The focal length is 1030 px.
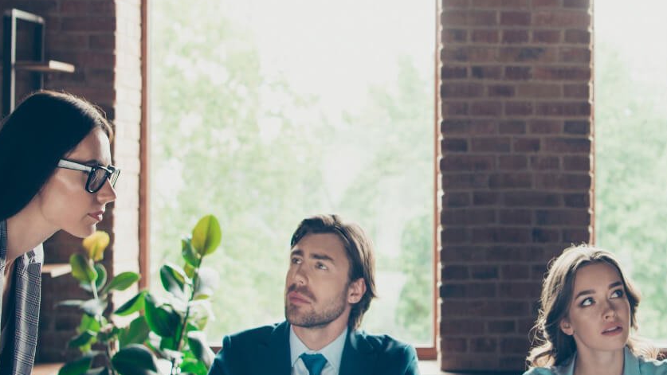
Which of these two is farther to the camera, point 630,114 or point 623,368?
point 630,114

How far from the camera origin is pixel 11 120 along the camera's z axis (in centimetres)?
201

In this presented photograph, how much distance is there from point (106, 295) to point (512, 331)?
1.57 metres

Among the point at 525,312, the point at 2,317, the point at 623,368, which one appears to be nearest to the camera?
the point at 2,317

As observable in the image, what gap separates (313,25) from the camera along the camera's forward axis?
4614 mm

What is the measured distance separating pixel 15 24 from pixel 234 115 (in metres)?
0.93

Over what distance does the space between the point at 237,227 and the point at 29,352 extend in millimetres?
2465

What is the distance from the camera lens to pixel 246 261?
4.52 metres

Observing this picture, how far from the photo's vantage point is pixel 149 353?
149 inches

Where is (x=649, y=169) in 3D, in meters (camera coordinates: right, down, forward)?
(1.35, -0.08, 4.31)

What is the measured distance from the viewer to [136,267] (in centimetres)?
451

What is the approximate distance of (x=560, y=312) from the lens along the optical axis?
256 centimetres

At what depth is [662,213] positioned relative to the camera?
4.29 meters

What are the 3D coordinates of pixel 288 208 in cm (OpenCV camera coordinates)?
(-19, 9, 454)

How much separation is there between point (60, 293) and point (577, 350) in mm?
2478

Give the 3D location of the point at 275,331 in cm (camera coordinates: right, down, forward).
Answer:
(-14, 35, 255)

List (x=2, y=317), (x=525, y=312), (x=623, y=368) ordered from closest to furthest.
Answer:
(x=2, y=317) < (x=623, y=368) < (x=525, y=312)

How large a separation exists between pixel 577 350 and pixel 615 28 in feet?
7.37

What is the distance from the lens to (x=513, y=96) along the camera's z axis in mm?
4105

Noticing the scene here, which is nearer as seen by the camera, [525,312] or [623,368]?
[623,368]

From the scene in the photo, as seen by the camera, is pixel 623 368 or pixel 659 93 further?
pixel 659 93

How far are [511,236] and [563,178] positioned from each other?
0.31 m

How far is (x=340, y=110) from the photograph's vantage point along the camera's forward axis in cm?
455
